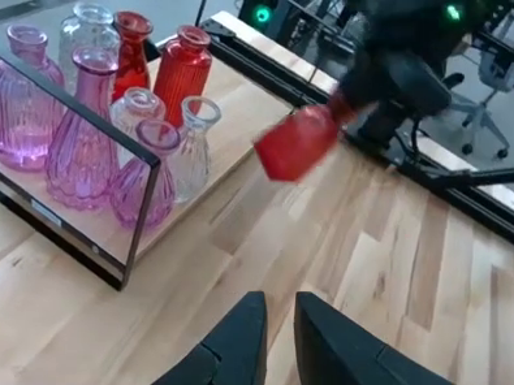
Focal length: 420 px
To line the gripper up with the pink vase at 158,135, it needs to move 8.3 centimetres to the left.
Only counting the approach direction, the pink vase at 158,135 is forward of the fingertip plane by 25.8 centimetres.
